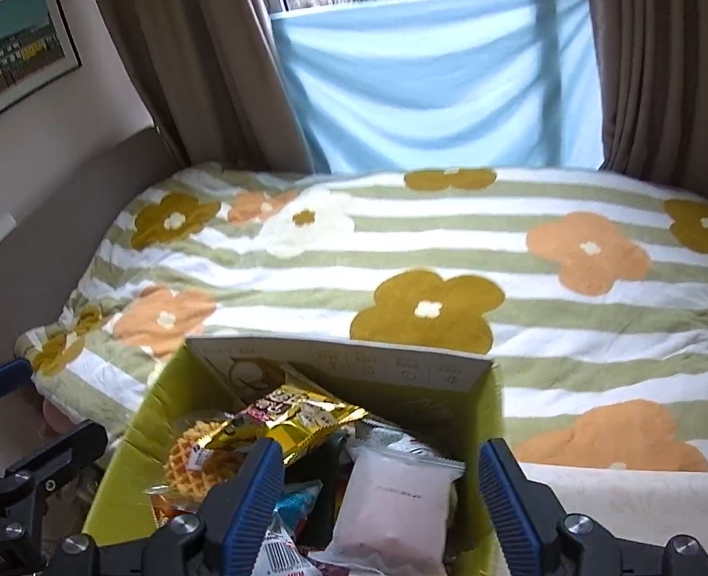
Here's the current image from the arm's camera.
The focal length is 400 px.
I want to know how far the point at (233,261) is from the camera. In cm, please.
approximately 105.4 cm
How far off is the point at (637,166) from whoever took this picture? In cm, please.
approximately 98.9 cm
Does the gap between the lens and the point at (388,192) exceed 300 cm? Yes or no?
no
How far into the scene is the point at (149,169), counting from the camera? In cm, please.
approximately 135.3 cm
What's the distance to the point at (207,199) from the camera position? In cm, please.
approximately 128.3 cm
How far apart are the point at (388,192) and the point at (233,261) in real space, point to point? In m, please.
approximately 0.472 m
